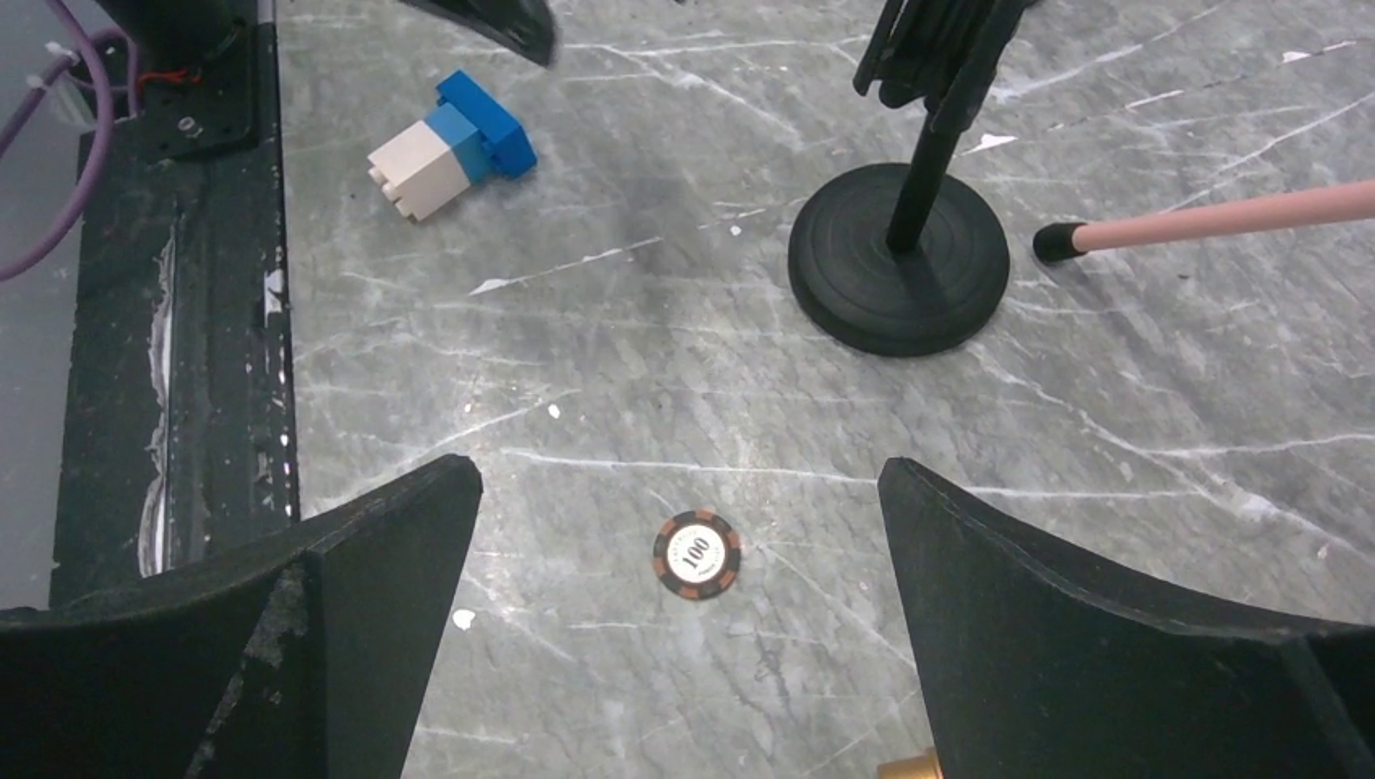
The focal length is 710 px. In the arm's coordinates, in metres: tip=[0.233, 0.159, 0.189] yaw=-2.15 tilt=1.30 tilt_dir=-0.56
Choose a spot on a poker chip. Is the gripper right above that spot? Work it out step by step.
Poker chip: at (699, 539)
Spot straight below the gripper: (715, 599)
Offset right in the picture: about -0.007 m
Offset up in the picture: about 0.027 m
Picture right, in the arm's axes = (cos(yaw), sin(yaw)) = (cos(-2.15), sin(-2.15)) = (-0.547, -0.837)
Picture up, in the arm's axes = (-sin(yaw), cos(yaw)) = (0.837, -0.547)
Move = offset right * picture right + offset up * picture up = -0.007 * (-0.547, -0.837) + 0.027 * (0.837, -0.547) = (0.026, -0.009) m
Target = tip + move = (0.233, 0.159) + (0.026, -0.009) = (0.259, 0.150) m
Distance to move = sqrt(0.026^2 + (-0.009)^2) = 0.028 m
Lined up (within 0.02 m)? 0.028 >= 0.02, so no
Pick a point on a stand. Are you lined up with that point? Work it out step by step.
Stand: at (900, 263)
Spot straight below the gripper: (715, 599)
Offset right in the picture: about 0.097 m
Offset up in the picture: about 0.163 m
Picture right, in the arm's axes = (cos(yaw), sin(yaw)) = (cos(-2.15), sin(-2.15)) = (-0.547, -0.837)
Picture up, in the arm's axes = (-sin(yaw), cos(yaw)) = (0.837, -0.547)
Move = offset right * picture right + offset up * picture up = 0.097 * (-0.547, -0.837) + 0.163 * (0.837, -0.547) = (0.083, -0.170) m
Target = tip + move = (0.233, 0.159) + (0.083, -0.170) = (0.316, -0.011) m
Distance to move = sqrt(0.083^2 + (-0.170)^2) = 0.189 m
Lined up (within 0.02 m)? 0.189 >= 0.02, so no
